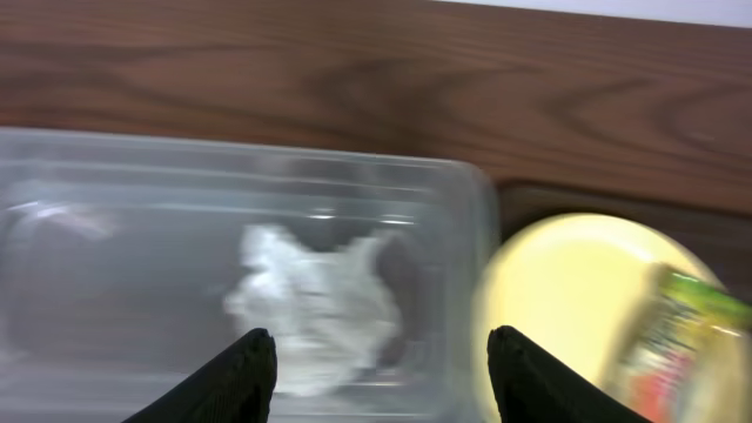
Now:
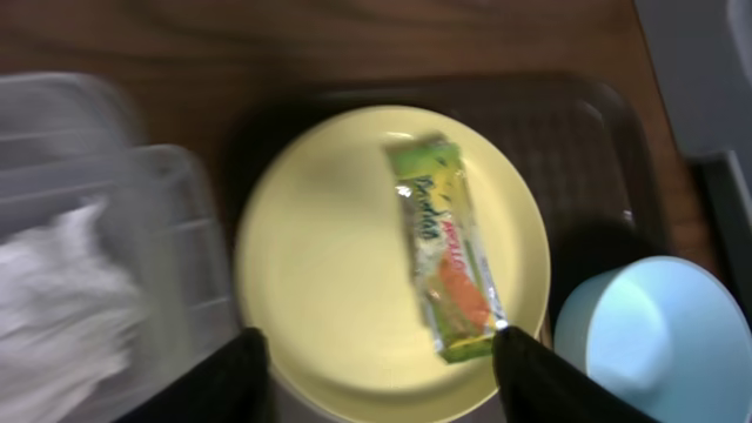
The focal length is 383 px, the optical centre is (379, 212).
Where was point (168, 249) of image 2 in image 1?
[416, 282]
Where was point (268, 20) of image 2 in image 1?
[520, 124]
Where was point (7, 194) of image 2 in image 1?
[321, 211]
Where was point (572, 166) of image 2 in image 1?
out of view
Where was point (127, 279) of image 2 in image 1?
[384, 296]
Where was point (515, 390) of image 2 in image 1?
on the gripper
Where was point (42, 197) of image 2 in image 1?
[341, 219]
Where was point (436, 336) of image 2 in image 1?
out of view
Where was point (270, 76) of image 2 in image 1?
[514, 168]
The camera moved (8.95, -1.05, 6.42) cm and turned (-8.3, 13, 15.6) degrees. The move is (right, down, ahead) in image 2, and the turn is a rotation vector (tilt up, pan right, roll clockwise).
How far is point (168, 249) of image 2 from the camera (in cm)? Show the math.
Match in image 1: (416, 282)
Lens distortion: small
Corrected for the turn = (416, 282) rotated by (8.3, -13, -15.6) degrees = (340, 226)
Parallax in x = 340 − 168 = 172 px
Pixels from centre = 340 − 379 = -39 px
Depth = (focal length × move right − pixels from centre × move ahead) ÷ parallax = (383 × 8.95 − (-39) × 6.42) ÷ 172 = (3427.85 − (-250.38)) ÷ 172 = 3678.23 ÷ 172 = 21.4 cm
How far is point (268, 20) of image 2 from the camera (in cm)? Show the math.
Match in image 1: (520, 124)
Lens distortion: small
Corrected for the turn = (520, 124) rotated by (8.3, -13, -15.6) degrees = (397, 46)
Parallax in x = 397 − 268 = 129 px
Pixels from centre = 397 − 379 = 18 px
Depth = (focal length × move right − pixels from centre × move ahead) ÷ parallax = (383 × 8.95 − 18 × 6.42) ÷ 129 = (3427.85 − 115.56) ÷ 129 = 3312.29 ÷ 129 = 25.7 cm
